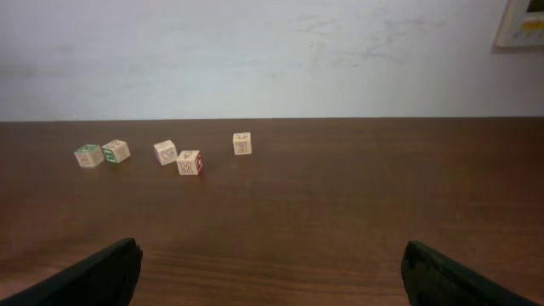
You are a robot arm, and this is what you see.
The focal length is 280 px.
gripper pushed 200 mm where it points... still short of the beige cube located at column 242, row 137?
Yes

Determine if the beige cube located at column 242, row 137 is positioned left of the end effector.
Yes

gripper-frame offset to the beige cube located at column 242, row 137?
Left: 50 mm, down: 108 mm and forward: 383 mm

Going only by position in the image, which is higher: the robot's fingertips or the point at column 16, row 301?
The robot's fingertips

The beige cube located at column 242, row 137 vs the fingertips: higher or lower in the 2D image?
Higher

